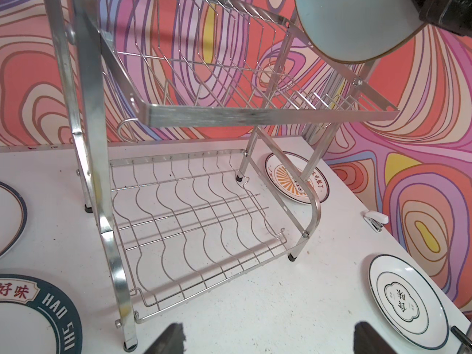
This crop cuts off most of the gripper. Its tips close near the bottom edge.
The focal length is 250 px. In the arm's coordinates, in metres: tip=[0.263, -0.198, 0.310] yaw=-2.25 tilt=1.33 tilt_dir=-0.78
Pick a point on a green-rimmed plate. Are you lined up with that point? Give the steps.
Green-rimmed plate: at (65, 347)
Where the gripper would land if it went straight down: below the image
Error right in the image ≈ -0.139 m
Error up in the image ≈ 0.072 m
Image right, in the arm's axes = (cos(yaw), sin(yaw)) = (cos(-2.25), sin(-2.25)) = (-0.628, -0.778)
Image up, in the arm's axes = (-sin(yaw), cos(yaw)) = (0.778, -0.628)
Move = error right * image right + error up * image up = -0.139 * (-0.628, -0.778) + 0.072 * (0.778, -0.628) = (0.143, 0.063) m
New position = tip + move = (0.263, -0.198) + (0.143, 0.063) = (0.406, -0.135) m
Length of the move = sqrt(0.143^2 + 0.063^2) = 0.156 m
Lined up (within 0.02 m)? 0.156 >= 0.02, so no
